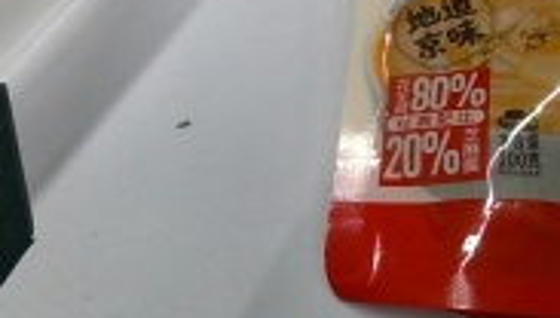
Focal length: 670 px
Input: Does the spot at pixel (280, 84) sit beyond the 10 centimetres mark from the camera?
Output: yes
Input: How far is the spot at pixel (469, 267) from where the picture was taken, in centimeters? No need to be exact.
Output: The camera depth at the spot at pixel (469, 267) is 13 centimetres.
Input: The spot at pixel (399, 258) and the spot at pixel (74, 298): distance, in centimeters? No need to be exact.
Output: The distance separating the spot at pixel (399, 258) and the spot at pixel (74, 298) is roughly 7 centimetres.
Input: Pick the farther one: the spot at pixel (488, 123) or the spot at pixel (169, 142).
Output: Of the spot at pixel (488, 123) and the spot at pixel (169, 142), the one farther from the camera is the spot at pixel (169, 142).
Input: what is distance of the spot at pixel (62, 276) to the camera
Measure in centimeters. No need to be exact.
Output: The spot at pixel (62, 276) has a depth from the camera of 15 centimetres.
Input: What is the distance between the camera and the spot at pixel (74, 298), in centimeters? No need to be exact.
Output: The distance from the camera to the spot at pixel (74, 298) is 15 centimetres.
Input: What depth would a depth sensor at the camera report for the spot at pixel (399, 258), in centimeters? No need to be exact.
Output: The depth of the spot at pixel (399, 258) is 14 centimetres.
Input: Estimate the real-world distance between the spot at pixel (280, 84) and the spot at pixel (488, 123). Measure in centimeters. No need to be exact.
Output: Straight-line distance, the spot at pixel (280, 84) to the spot at pixel (488, 123): 6 centimetres.
